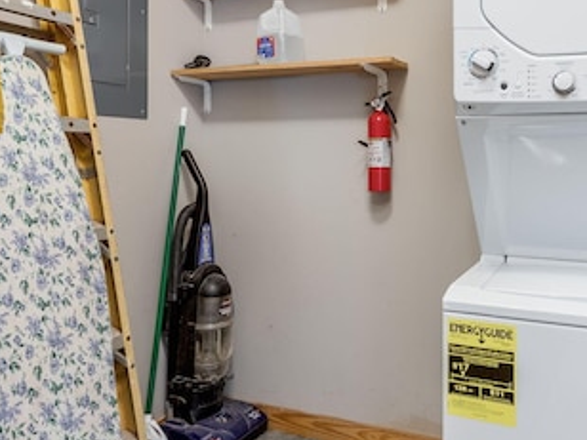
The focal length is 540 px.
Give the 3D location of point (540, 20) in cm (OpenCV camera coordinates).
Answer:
(51, -41, 100)

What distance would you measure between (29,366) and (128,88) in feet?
3.62

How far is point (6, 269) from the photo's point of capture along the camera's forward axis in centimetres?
135

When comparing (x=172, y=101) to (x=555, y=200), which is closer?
(x=555, y=200)

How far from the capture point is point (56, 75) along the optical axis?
1766 millimetres

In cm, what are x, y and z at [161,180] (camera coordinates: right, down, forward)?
(-53, -18, 232)

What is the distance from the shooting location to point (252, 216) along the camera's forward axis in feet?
7.88

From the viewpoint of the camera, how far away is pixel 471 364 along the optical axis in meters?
1.03

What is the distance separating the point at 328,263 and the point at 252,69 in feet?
2.78

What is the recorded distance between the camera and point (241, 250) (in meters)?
2.44

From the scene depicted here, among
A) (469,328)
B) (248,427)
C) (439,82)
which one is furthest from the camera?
(248,427)

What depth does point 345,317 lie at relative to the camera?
2.26 metres

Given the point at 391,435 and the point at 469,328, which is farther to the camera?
the point at 391,435

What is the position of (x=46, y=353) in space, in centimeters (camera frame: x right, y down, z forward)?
(-58, 31, 144)

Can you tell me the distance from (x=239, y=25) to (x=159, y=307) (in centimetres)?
125

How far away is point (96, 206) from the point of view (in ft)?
5.93

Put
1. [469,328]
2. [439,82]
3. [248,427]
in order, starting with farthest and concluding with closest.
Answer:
[248,427] > [439,82] > [469,328]

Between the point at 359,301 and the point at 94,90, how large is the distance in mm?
1281

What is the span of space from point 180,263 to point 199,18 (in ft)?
3.59

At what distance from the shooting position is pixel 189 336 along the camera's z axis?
2.31 metres

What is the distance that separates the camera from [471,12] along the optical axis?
3.52ft

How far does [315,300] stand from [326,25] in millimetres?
1147
